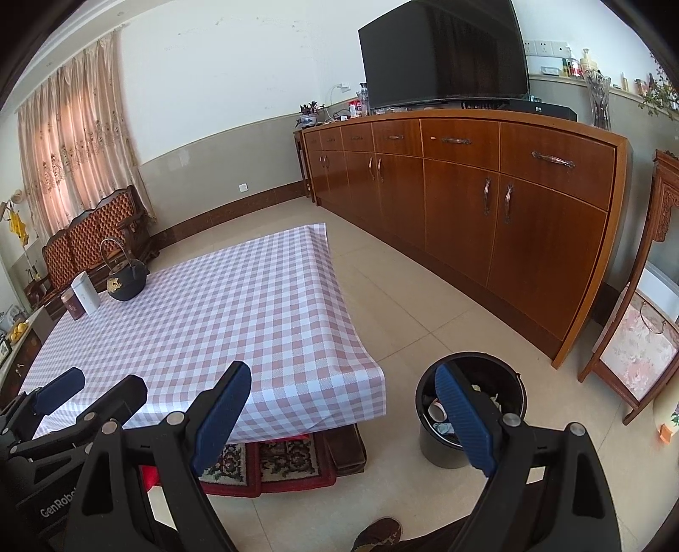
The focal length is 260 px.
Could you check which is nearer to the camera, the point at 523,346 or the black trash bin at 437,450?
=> black trash bin at 437,450
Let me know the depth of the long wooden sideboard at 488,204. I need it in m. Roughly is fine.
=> 0.75
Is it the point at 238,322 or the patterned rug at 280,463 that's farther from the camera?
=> patterned rug at 280,463
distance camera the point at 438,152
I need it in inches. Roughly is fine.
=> 33
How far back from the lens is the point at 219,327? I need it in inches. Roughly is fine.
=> 16
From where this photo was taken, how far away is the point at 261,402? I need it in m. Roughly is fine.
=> 0.29
